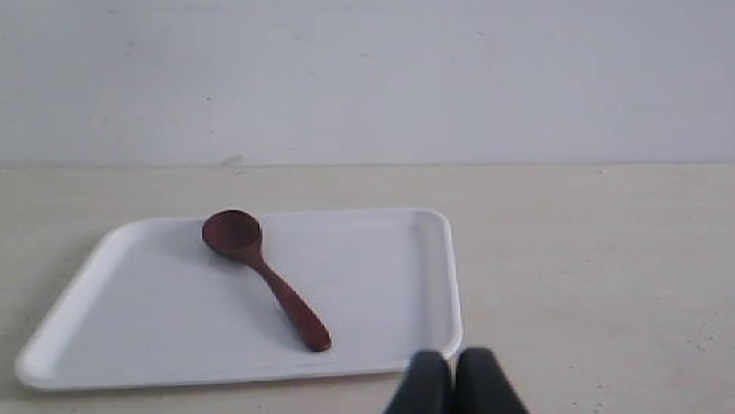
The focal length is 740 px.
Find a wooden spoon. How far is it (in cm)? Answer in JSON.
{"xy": [230, 231], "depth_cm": 56.7}
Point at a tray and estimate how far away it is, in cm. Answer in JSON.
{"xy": [156, 312], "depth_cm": 49.3}
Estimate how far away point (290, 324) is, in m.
0.480
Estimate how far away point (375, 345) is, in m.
0.460
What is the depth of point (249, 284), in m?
0.520
